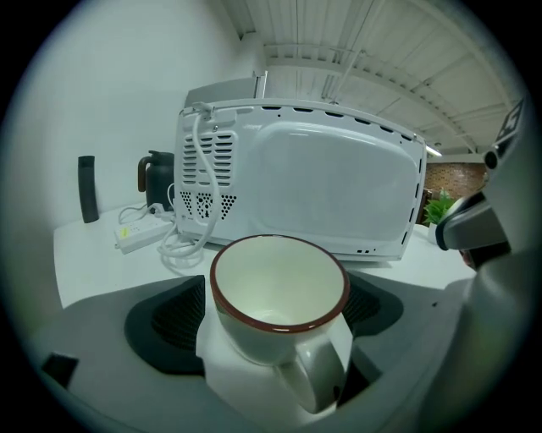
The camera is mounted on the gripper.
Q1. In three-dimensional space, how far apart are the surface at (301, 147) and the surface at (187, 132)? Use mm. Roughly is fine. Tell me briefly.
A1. ~188 mm

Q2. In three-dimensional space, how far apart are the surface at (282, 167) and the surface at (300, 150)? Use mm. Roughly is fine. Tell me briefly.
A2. ~32 mm

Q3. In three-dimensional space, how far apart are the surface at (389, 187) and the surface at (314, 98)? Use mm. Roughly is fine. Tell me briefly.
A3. ~3310 mm

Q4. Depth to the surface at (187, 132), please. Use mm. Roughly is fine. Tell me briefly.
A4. 170 mm from the camera.

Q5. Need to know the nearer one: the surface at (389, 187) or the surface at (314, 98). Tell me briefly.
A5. Should be the surface at (389, 187).

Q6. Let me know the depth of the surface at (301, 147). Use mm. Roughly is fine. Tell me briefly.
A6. Approximately 149 mm.

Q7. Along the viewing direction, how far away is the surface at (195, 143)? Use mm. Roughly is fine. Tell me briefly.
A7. Around 158 mm.

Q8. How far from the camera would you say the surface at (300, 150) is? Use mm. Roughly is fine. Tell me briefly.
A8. Somewhere near 150 mm.

